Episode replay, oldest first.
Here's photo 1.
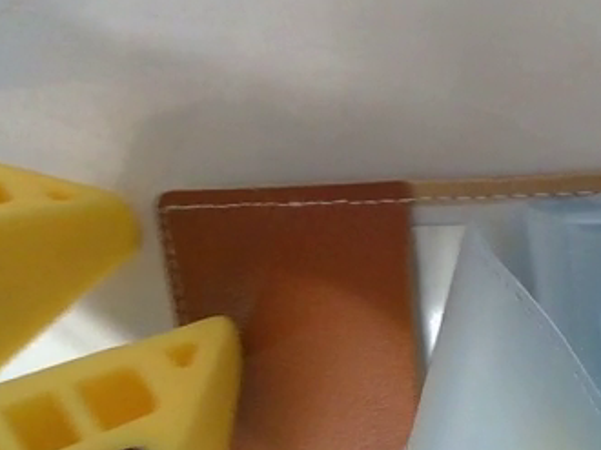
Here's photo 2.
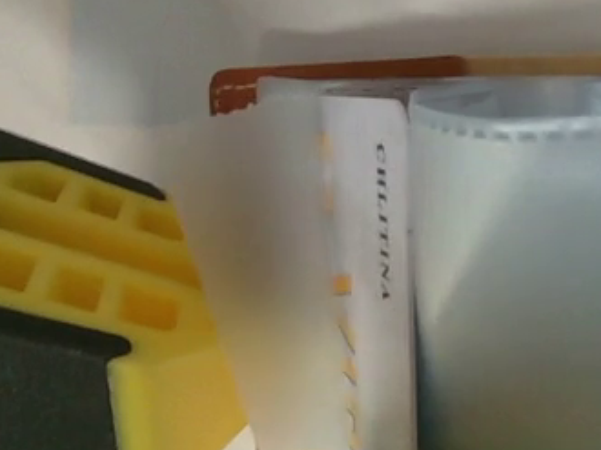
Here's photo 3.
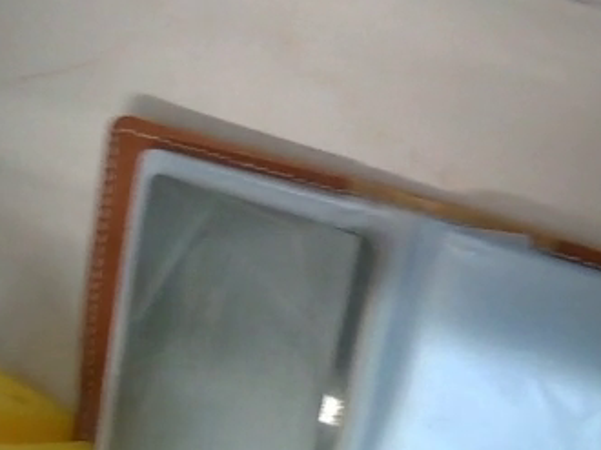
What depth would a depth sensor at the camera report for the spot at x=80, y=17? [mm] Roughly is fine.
Approx. 176mm.
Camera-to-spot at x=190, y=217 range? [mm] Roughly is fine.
Approx. 167mm.
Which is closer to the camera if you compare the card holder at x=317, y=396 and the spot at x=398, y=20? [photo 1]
The spot at x=398, y=20.
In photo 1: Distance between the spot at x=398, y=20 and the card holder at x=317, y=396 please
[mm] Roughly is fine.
Approx. 69mm.
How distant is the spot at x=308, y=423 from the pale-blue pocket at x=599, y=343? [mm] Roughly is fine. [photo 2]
Approx. 50mm.
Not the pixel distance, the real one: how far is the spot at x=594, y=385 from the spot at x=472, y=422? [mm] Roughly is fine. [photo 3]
Approx. 25mm.
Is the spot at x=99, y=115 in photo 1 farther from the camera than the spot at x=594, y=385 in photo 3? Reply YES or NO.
YES.
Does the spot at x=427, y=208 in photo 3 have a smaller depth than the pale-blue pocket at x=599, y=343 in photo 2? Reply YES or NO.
NO.
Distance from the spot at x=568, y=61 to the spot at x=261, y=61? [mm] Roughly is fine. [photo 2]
Approx. 73mm.
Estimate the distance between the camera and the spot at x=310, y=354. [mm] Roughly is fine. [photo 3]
Approx. 157mm.
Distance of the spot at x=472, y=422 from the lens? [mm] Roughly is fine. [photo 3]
Approx. 142mm.
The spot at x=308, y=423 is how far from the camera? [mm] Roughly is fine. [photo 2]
Approx. 108mm.
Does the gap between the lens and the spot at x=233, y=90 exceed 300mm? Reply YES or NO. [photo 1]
NO.
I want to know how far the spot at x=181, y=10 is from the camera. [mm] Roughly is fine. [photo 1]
Approx. 139mm.
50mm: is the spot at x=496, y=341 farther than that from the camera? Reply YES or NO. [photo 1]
YES.
